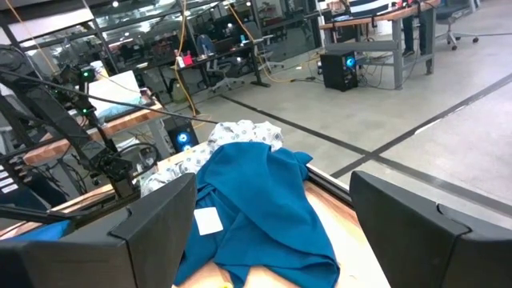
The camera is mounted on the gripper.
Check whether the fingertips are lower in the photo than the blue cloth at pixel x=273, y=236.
Nope
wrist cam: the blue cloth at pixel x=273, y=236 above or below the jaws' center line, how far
23.8cm down
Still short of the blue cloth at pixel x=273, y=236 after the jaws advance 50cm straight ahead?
Nope
